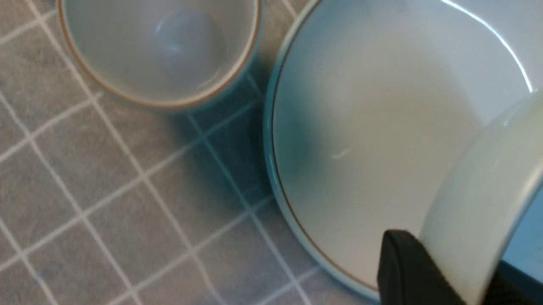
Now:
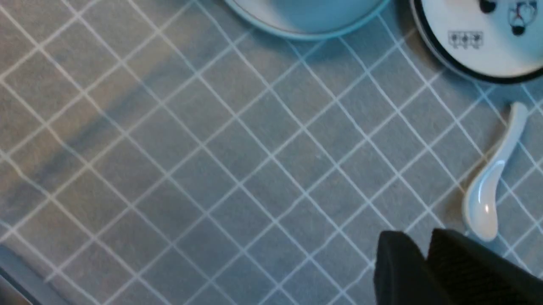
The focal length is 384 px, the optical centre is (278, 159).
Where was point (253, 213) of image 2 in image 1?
out of view
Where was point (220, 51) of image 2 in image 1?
[274, 291]
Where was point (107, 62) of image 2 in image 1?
[112, 289]
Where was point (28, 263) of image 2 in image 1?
out of view
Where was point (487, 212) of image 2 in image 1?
out of view
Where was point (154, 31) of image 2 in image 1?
[186, 254]
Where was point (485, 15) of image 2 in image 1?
out of view
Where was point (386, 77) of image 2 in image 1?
out of view
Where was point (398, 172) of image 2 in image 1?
out of view
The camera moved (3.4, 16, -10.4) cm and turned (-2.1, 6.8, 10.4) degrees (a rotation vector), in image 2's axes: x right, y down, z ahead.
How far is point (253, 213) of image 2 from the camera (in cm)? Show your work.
In image 1: out of view, so can't triangulate
Depth by eye ≈ 34.0 cm
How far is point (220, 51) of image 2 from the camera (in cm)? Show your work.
In image 1: (274, 291)
Lens distortion: small
With the camera's turn undone = (274, 291) rotated by (2.1, -6.8, -10.4) degrees = (251, 279)
Disparity in y = 279 - 51 = 228 px
Pixels from centre = 279 - 159 = 120 px
Depth = (focal length * move down - pixels from centre * move ahead) / disparity = (384 * 16 - 120 * (-10.4)) / 228 = (6144 - (-1248)) / 228 = 7392 / 228 = 32.4 cm
